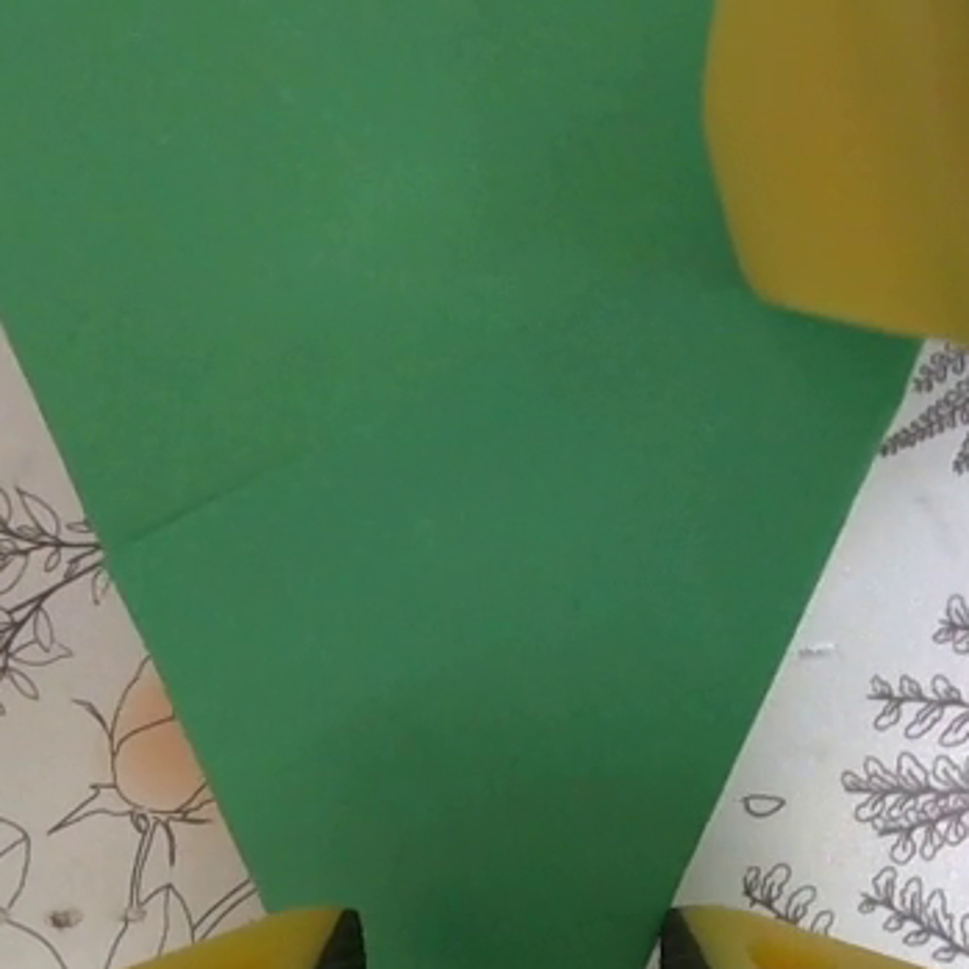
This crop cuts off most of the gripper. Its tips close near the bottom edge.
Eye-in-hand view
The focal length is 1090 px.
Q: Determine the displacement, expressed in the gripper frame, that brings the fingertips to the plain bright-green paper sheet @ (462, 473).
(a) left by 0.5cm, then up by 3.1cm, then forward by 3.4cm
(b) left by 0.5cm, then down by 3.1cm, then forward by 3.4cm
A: (a) left by 0.5cm, then up by 3.1cm, then forward by 3.4cm
